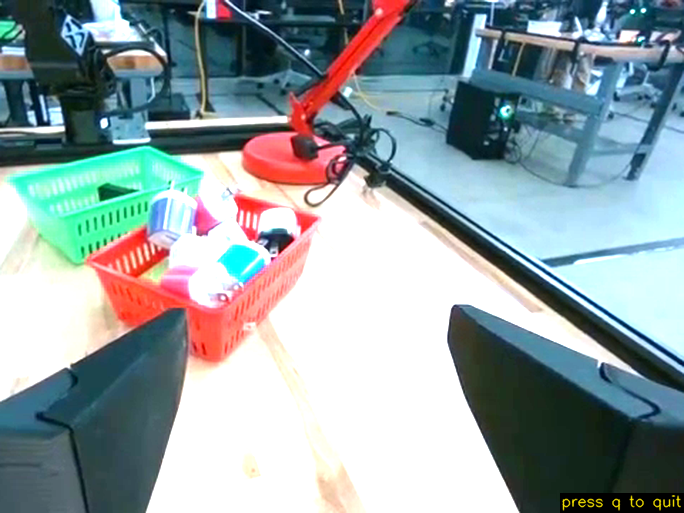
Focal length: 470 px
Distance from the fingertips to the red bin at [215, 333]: 18.9 centimetres.
